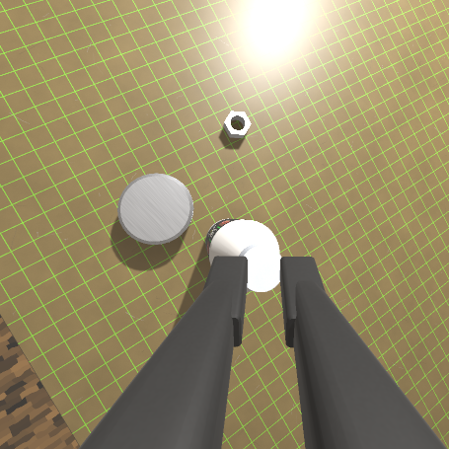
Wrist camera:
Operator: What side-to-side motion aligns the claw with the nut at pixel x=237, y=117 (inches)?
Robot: left: 1.5
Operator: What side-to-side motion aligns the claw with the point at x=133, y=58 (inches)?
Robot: left: 6.9
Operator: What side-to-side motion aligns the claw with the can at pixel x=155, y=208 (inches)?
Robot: left: 5.0
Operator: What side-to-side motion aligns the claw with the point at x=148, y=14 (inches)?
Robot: left: 6.3
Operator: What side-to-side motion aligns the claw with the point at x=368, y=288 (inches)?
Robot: right: 6.4
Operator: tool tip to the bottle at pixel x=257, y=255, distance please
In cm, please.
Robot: 8.8
